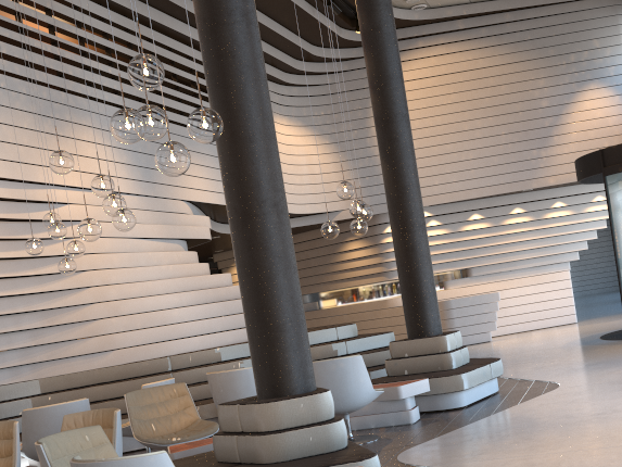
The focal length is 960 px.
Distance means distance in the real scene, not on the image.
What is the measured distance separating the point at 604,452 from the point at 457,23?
1303cm

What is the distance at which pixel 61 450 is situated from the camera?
5.17 metres

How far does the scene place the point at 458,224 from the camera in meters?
18.6

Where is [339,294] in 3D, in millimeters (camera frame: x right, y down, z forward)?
(597, 1299, 20183)

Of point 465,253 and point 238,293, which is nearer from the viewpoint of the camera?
point 238,293

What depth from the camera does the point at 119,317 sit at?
421 inches

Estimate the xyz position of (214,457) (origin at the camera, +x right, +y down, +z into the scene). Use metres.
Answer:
(-0.63, 1.46, 6.14)

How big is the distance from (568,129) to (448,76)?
7.92ft

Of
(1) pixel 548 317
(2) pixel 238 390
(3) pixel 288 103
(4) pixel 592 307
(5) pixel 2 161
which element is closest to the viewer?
(2) pixel 238 390

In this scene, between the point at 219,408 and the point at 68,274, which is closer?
the point at 219,408

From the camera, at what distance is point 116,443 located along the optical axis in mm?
6119

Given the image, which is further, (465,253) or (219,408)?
(465,253)

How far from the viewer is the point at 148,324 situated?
10921 mm

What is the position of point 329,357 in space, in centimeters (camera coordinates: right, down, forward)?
(22, 150, 1149)

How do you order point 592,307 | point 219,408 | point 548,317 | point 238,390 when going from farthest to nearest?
point 592,307
point 548,317
point 238,390
point 219,408

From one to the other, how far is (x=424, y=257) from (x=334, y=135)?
846 centimetres

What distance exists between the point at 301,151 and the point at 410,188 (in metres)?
7.98

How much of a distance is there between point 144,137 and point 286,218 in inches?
58.6

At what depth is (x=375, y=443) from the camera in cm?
790

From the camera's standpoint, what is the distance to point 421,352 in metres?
9.80

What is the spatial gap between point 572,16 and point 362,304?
6725 millimetres

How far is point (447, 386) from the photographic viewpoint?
29.9 ft

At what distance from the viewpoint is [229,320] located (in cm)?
1157
